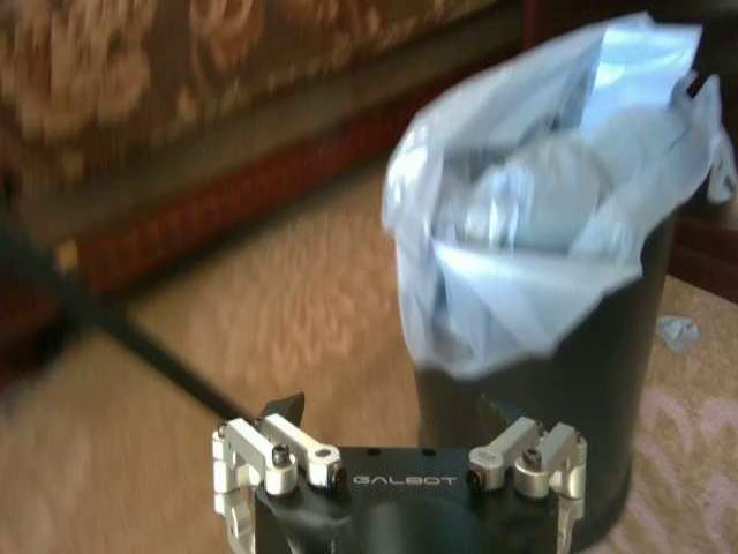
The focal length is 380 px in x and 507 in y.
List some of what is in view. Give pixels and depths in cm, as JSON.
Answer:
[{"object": "bag", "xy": [541, 219], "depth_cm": 23.1}, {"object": "bin", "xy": [531, 387], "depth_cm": 29.2}]

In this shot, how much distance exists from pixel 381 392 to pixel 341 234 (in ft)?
1.325

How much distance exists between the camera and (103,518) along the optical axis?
1.566ft

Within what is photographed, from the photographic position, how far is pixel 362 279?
2.403 ft

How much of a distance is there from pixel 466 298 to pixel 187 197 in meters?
0.706

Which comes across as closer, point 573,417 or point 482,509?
point 482,509

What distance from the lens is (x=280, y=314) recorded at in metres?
0.709

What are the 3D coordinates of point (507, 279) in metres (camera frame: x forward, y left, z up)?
(0.223, -0.079, 0.001)

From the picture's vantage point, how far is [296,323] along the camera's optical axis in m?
0.681

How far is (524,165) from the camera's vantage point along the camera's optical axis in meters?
0.242

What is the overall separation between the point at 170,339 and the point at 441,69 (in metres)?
0.834

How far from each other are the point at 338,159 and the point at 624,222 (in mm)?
766

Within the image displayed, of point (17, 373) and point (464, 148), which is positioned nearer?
point (464, 148)

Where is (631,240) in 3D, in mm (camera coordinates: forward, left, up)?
(214, -147, 17)

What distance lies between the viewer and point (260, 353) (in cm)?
64.3

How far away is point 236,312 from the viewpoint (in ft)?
2.432

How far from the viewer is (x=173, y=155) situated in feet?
2.417

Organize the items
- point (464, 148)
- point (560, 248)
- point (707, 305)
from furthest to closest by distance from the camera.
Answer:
point (707, 305) → point (464, 148) → point (560, 248)
